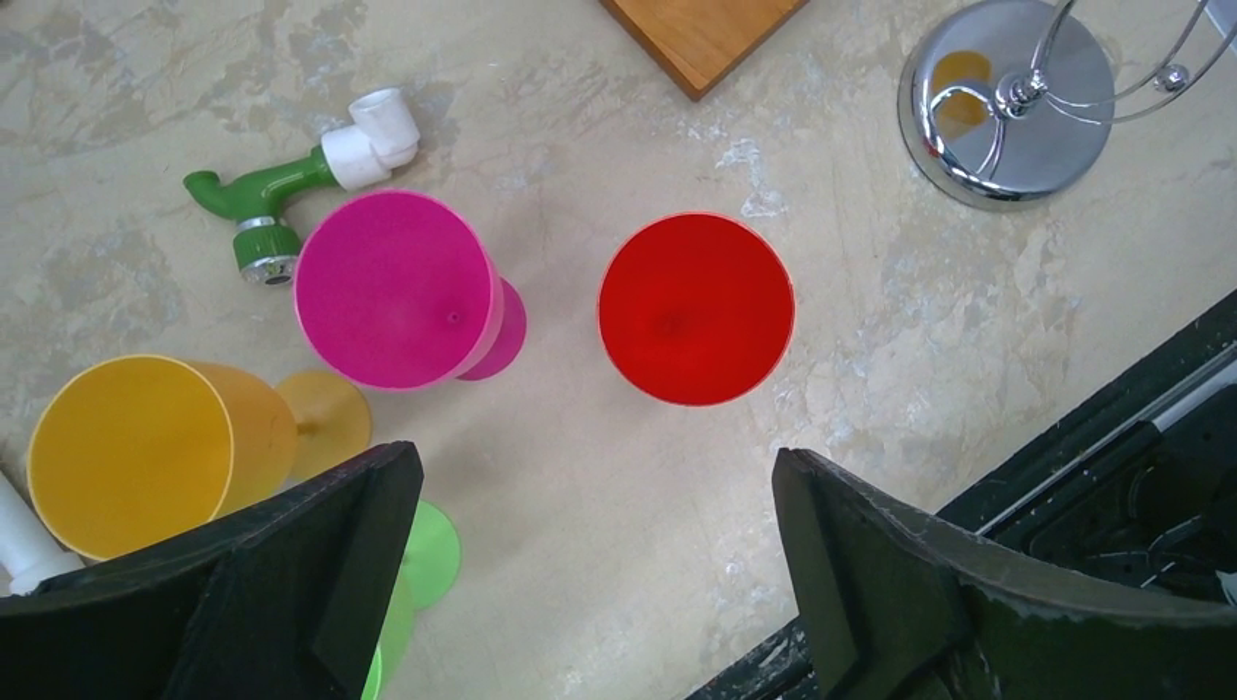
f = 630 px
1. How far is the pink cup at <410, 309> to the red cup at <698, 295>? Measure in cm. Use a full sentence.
A string stretched from the pink cup at <410, 309> to the red cup at <698, 295> would measure 15.7 centimeters.
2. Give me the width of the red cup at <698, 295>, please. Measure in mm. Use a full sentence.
To fit around the red cup at <698, 295>, the fingers should spread 83 millimeters.
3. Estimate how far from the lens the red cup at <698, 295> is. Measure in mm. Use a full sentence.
The distance between the lens and the red cup at <698, 295> is 324 millimeters.
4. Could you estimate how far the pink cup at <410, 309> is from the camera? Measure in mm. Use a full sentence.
The camera is separated from the pink cup at <410, 309> by 344 millimeters.
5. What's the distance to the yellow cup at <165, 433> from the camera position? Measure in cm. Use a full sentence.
The z-distance from the camera to the yellow cup at <165, 433> is 30.2 centimeters.
